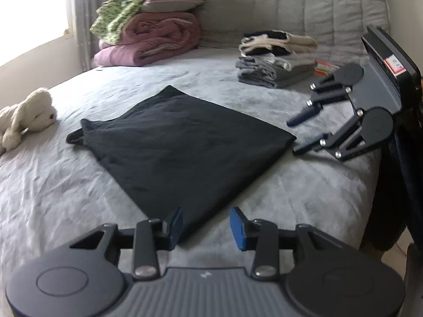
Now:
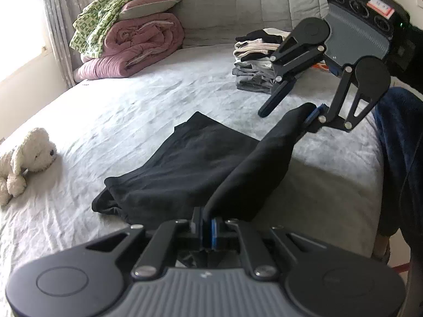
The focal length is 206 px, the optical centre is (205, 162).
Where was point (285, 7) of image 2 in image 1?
[300, 18]
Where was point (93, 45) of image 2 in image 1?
[112, 31]
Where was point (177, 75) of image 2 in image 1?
[185, 67]
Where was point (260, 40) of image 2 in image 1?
[265, 36]
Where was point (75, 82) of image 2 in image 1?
[91, 68]
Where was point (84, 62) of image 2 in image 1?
[101, 49]
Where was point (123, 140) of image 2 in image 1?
[118, 110]
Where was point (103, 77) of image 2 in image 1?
[117, 65]
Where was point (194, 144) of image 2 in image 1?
[181, 114]
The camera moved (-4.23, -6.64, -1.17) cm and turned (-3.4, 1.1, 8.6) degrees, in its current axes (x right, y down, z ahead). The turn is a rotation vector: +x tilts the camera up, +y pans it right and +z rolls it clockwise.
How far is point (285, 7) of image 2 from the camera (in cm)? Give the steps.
Match in image 1: (300, 18)
Lens distortion: too large to triangulate
Estimated depth ≈ 67.3 cm
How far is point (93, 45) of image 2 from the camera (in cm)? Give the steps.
Match in image 1: (112, 31)
Lens distortion: too large to triangulate
Estimated depth ≈ 86.4 cm
